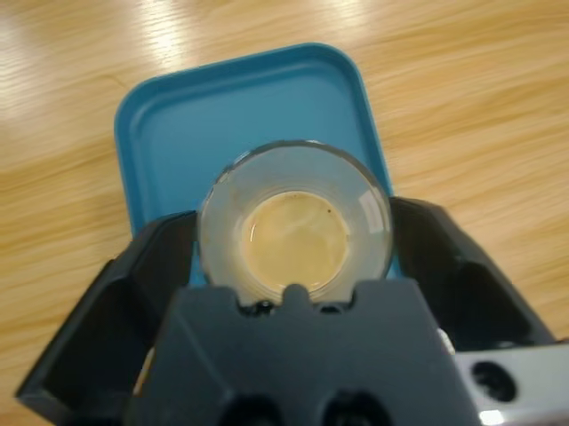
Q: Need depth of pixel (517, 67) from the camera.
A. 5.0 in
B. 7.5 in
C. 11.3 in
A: B. 7.5 in
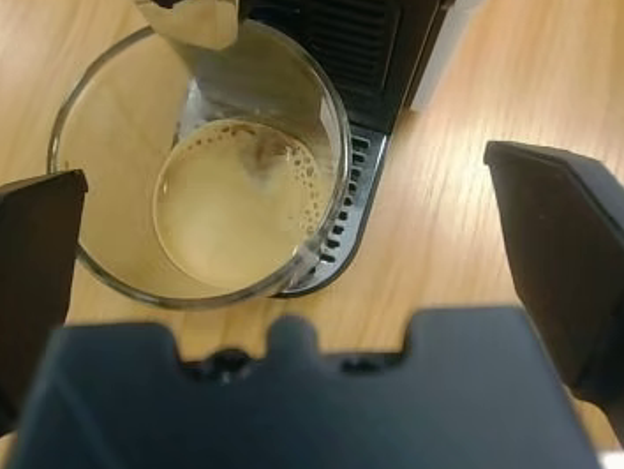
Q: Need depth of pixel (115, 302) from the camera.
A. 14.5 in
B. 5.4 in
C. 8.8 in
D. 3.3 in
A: C. 8.8 in
